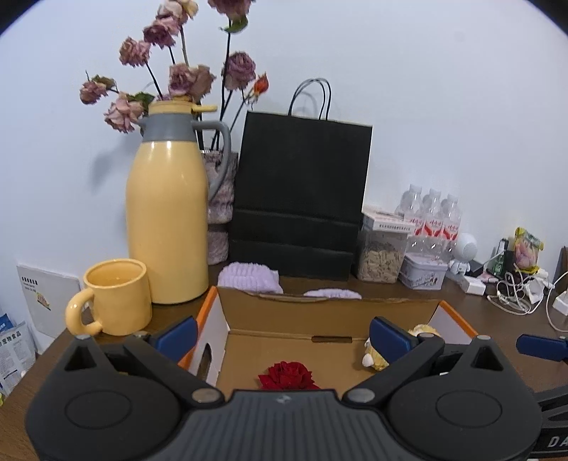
[INFO] the black paper bag width, estimated: 254 mm
[INFO] farther item, the yellow mug vs the black paper bag: The black paper bag
[INFO] the black paper bag at pixel (302,170) → the yellow mug at pixel (117,290) length: 384 mm
